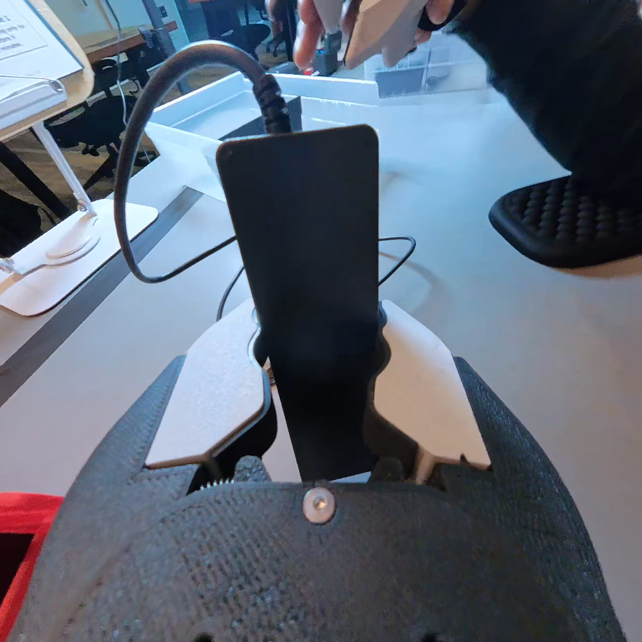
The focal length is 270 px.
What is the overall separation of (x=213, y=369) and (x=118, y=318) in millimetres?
302

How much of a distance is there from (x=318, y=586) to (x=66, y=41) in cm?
55.7

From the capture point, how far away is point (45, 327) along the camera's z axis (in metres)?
0.317

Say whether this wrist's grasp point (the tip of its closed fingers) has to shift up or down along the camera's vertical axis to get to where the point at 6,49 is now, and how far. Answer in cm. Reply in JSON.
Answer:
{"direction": "up", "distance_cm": 27.4}

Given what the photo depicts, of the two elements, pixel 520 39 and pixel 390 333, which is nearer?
pixel 390 333

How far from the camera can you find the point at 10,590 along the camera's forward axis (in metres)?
0.174

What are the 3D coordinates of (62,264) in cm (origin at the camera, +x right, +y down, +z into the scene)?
(-36.0, -7.8, 37.6)

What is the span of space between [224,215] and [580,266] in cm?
44.0

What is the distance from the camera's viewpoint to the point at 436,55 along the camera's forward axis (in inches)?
22.45

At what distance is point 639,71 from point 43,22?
0.590 m

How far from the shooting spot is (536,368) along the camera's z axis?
21.9cm

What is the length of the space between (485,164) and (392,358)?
1.472 ft

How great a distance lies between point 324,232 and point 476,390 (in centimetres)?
6.6

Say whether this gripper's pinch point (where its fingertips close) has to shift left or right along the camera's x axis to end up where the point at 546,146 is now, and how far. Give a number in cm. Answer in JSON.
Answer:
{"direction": "right", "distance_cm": 24.4}

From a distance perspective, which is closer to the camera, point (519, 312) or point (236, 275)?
point (519, 312)

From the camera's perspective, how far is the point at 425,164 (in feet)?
1.370

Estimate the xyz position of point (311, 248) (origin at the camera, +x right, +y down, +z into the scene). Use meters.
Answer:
(-0.003, -0.023, 0.087)

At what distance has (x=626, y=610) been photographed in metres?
0.142

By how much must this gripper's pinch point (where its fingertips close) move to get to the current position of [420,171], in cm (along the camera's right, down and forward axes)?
(15.1, -21.8, 26.4)

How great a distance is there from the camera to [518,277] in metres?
0.274

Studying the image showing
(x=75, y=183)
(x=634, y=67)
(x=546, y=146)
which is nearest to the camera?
(x=634, y=67)

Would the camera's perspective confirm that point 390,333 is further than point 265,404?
Yes

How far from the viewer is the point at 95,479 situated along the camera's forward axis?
57 mm

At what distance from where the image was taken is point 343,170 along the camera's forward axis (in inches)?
3.05

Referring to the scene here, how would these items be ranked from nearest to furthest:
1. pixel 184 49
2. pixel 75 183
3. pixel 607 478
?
pixel 184 49
pixel 607 478
pixel 75 183

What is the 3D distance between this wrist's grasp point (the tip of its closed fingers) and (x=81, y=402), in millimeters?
265

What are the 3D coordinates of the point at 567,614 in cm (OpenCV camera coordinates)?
(3.7, 4.4, 4.0)
